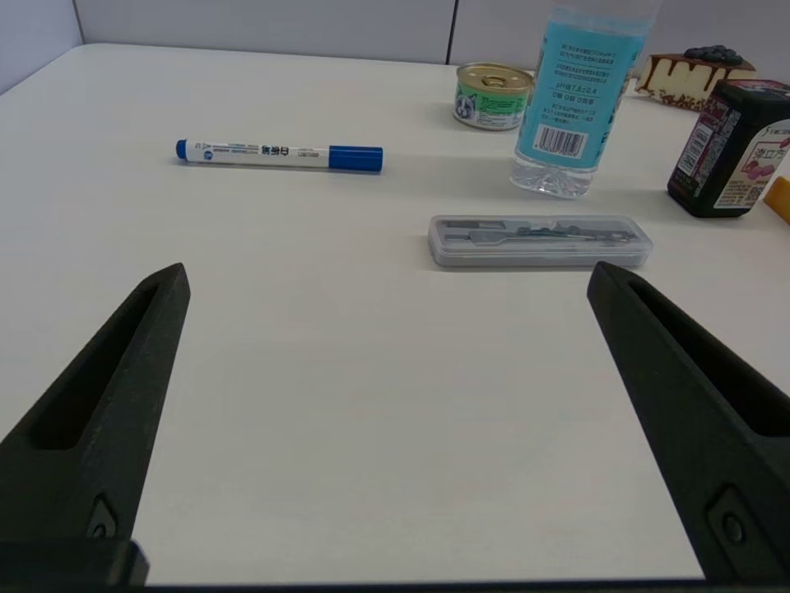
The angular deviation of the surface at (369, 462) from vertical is 90°.
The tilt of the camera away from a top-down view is 51°.
